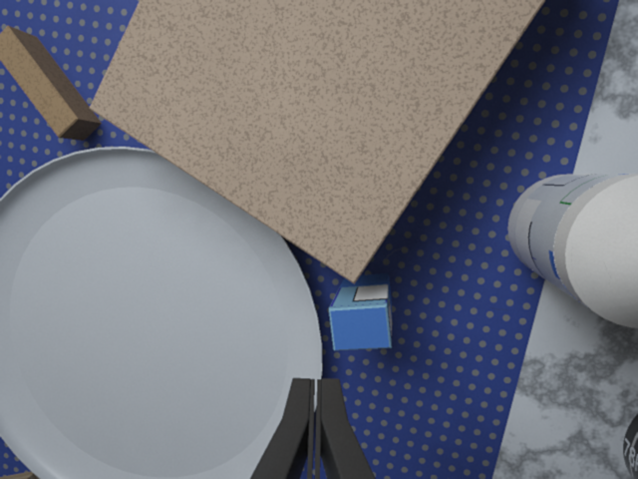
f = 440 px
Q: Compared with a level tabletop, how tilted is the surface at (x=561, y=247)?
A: 89°
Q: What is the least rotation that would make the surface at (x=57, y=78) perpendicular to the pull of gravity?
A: 90°
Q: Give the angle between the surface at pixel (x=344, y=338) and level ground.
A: 0°
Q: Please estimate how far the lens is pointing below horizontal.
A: 77°
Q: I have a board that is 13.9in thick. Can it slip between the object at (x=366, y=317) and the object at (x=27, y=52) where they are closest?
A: no
